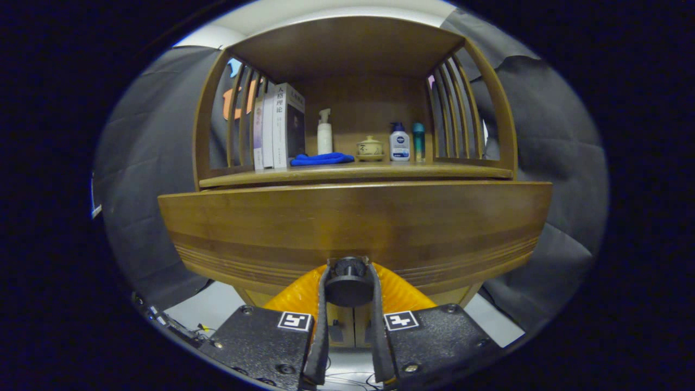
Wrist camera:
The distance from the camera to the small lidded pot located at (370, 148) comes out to 45.2cm.
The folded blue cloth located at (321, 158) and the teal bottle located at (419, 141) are 31.0cm apart.
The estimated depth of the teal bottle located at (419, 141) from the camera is 49.4cm.
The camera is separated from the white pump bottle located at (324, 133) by 47.3cm.
